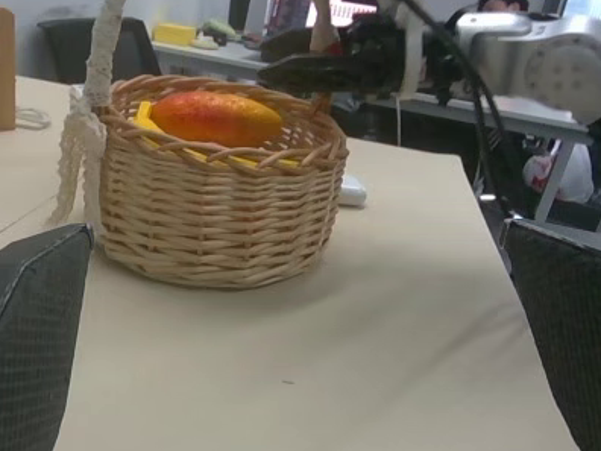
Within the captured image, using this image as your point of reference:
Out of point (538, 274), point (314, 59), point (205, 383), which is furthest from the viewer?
point (314, 59)

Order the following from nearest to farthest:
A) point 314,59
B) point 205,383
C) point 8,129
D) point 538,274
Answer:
point 538,274 → point 205,383 → point 314,59 → point 8,129

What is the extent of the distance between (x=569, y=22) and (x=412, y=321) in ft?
0.772

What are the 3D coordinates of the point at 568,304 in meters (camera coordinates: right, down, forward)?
(0.037, 0.011, 0.087)

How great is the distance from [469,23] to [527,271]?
0.383 metres

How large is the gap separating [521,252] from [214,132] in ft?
1.308

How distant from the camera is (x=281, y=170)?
39.2cm

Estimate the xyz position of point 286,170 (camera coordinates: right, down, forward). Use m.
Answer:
(-0.011, -0.036, 0.394)

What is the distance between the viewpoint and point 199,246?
15.68 inches

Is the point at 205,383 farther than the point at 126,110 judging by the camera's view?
No

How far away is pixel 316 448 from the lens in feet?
1.003

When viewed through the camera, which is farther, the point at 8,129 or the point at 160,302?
the point at 8,129

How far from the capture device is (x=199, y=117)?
0.473 m

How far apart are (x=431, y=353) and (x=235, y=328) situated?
0.421ft

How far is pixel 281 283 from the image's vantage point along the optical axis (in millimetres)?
447

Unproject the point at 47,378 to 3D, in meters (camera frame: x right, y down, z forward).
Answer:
(-0.033, 0.020, 0.076)

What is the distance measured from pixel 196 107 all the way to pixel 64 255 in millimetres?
409

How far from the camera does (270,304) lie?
417mm

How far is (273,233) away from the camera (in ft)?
1.359

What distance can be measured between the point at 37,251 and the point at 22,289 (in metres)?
0.010

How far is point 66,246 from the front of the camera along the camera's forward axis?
8.6 centimetres

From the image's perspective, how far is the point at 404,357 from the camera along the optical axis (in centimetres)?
39.3
